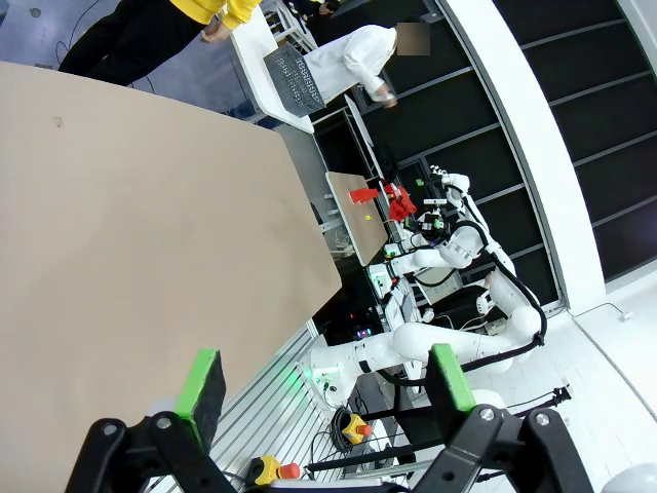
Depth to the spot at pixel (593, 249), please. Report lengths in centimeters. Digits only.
329.2
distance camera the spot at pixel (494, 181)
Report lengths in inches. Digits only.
143.8
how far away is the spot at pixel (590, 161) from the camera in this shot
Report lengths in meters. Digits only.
3.175
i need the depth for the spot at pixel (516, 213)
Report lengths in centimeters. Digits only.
365.3
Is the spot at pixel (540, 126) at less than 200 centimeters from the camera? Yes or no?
no
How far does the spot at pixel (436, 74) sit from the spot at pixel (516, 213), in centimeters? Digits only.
171.2
